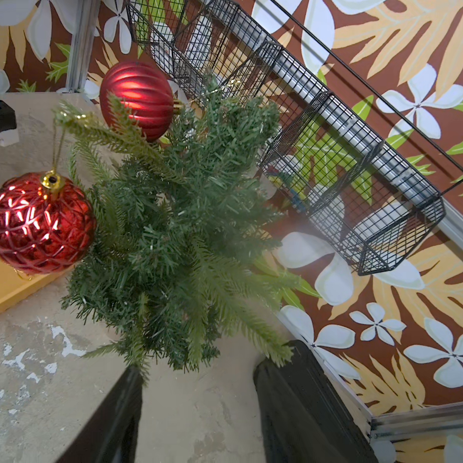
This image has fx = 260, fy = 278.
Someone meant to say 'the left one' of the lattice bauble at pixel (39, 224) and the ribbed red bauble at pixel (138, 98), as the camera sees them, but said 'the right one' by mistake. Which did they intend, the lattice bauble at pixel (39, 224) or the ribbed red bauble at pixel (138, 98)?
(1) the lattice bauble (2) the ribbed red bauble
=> (1)
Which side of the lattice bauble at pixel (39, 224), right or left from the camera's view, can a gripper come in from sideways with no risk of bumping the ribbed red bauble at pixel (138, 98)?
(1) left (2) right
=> (1)
